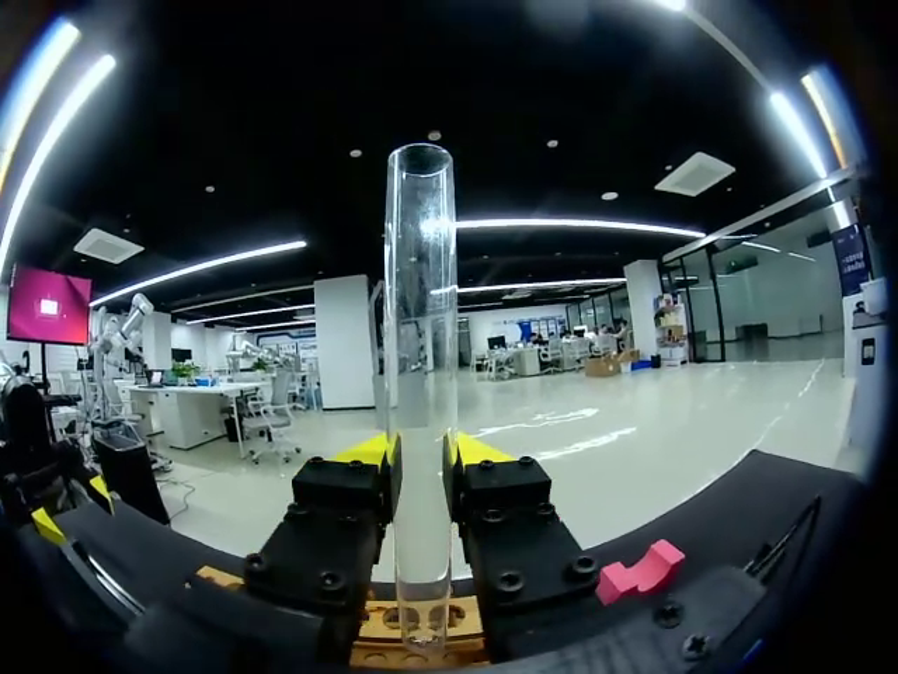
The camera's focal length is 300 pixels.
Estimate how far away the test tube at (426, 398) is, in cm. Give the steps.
Actual size ≈ 2.2 cm
Edge pixels: (386, 398), (456, 398)
Size in the image = 456 − 386 = 70 px
Depth = focal length × actual size / size in the image = 300 × 2.2 / 70 = 9.4 cm
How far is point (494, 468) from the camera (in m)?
0.079
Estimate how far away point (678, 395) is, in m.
2.914
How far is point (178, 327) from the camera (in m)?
4.734
